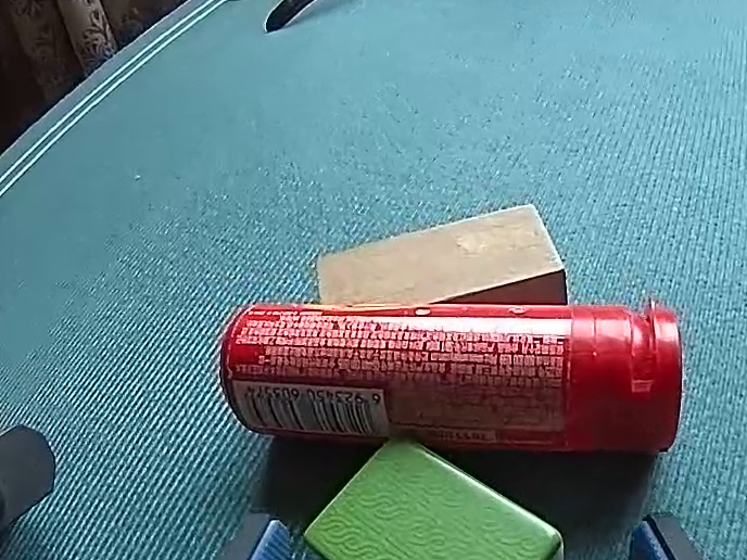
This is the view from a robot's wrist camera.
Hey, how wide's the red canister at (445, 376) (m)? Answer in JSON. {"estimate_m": 0.027}
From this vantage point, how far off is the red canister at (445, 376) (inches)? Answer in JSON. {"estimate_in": 4.7}
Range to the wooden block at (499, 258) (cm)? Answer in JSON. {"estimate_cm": 16.1}
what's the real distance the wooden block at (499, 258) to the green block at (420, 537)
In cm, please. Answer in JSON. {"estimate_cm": 7.5}
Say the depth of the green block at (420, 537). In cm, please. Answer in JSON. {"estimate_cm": 11.2}
